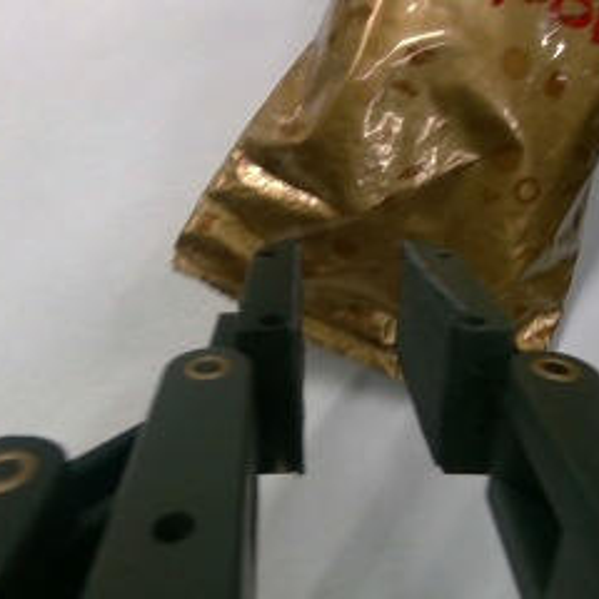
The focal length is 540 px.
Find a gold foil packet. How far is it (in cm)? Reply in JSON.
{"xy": [425, 136], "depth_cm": 10.6}
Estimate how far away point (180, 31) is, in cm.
23.0
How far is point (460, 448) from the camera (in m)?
0.08
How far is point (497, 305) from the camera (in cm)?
8.3
